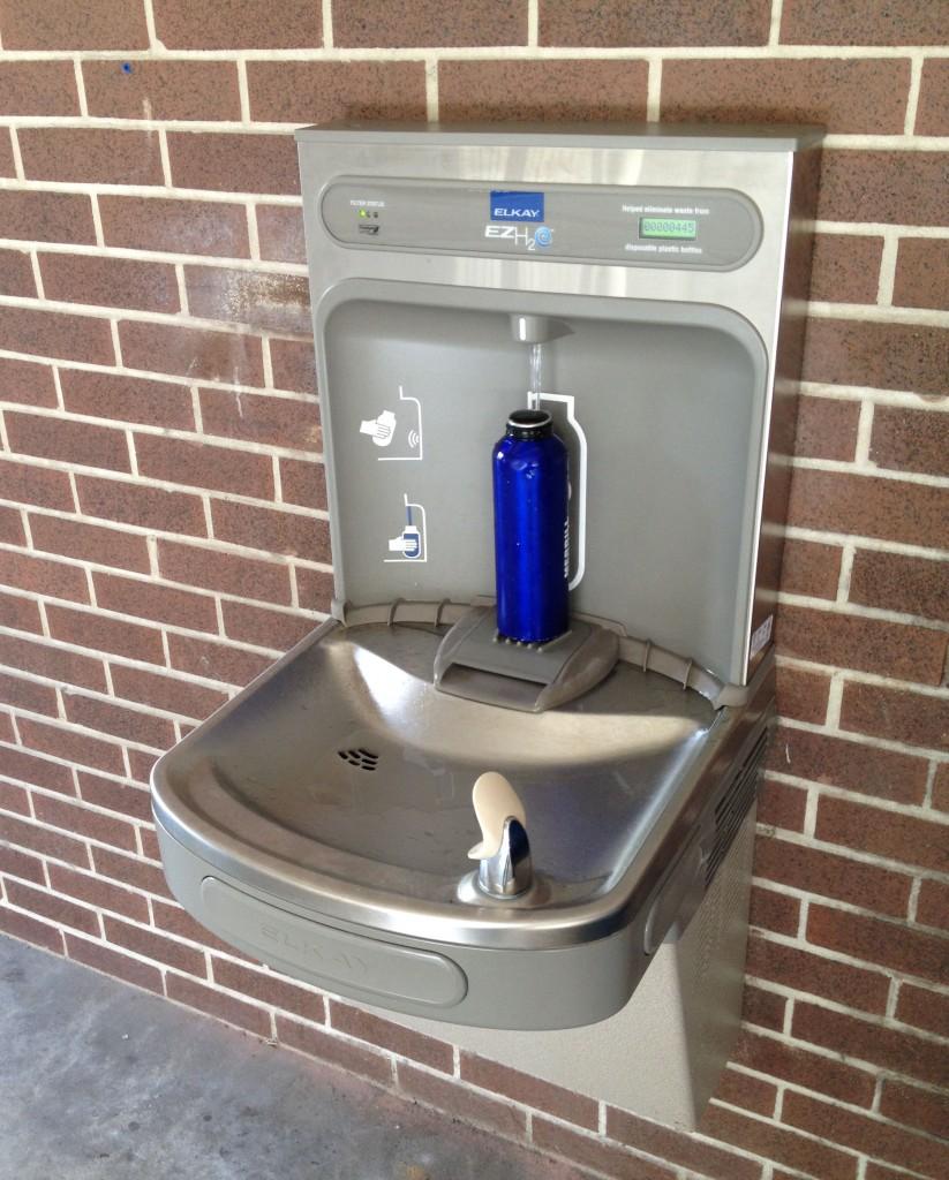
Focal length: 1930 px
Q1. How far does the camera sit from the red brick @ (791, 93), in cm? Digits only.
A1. 169.3

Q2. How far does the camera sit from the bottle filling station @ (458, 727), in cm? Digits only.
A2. 183.3

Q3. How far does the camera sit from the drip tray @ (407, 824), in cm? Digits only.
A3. 171.1

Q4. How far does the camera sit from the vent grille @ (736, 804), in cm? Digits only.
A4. 185.2

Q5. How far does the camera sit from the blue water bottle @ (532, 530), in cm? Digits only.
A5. 182.7

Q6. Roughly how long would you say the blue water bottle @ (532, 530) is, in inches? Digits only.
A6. 8.7

